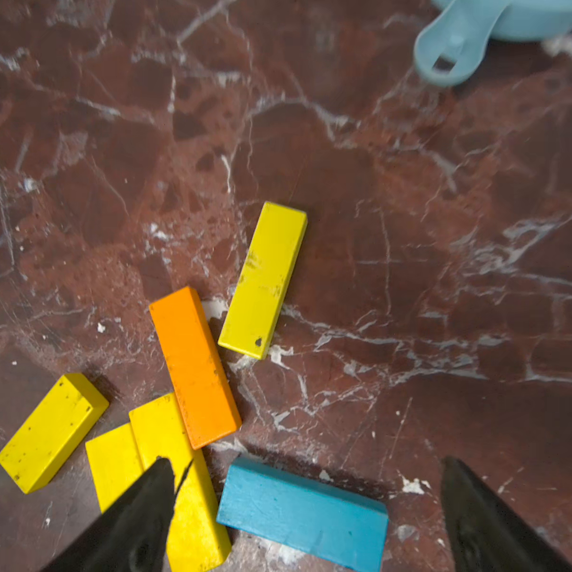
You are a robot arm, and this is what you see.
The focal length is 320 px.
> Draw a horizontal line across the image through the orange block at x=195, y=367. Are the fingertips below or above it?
Below.
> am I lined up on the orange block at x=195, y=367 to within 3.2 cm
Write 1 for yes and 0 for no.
0
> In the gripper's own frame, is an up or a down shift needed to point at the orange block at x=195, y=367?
Down.
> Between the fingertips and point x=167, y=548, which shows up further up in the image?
The fingertips.
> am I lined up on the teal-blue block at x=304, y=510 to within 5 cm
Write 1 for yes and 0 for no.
0
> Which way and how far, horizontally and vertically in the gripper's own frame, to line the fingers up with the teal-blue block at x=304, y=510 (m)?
Left by 0.001 m, then down by 0.091 m.
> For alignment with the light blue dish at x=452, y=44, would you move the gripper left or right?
Right.
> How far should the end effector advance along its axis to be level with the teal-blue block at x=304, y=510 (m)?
Around 0.043 m.
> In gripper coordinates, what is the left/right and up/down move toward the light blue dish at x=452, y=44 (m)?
Right by 0.085 m, then up by 0.122 m.
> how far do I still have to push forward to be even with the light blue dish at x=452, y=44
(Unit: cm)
Around 16.6 cm.
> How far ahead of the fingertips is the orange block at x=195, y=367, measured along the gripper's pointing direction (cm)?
Around 9.1 cm.
